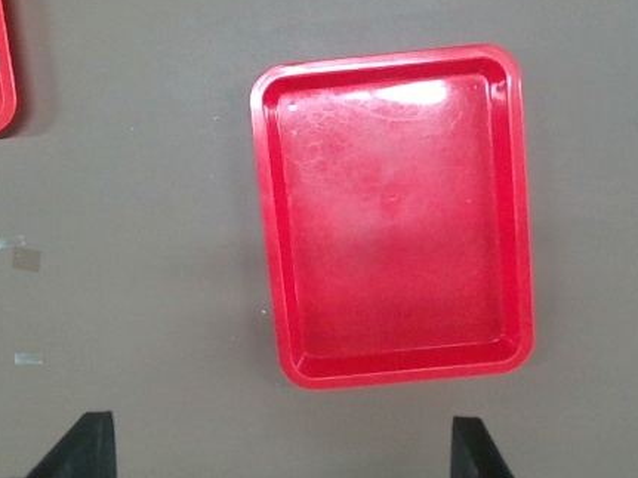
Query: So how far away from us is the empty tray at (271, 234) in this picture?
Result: 57.5 centimeters
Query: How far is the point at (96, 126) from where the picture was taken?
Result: 59.3 centimeters
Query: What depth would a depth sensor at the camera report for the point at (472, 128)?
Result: 57.9 centimeters
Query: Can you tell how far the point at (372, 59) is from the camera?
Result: 55.1 centimeters
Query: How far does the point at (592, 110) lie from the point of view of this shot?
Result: 57.2 centimeters
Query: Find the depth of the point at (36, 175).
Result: 60.4 centimeters
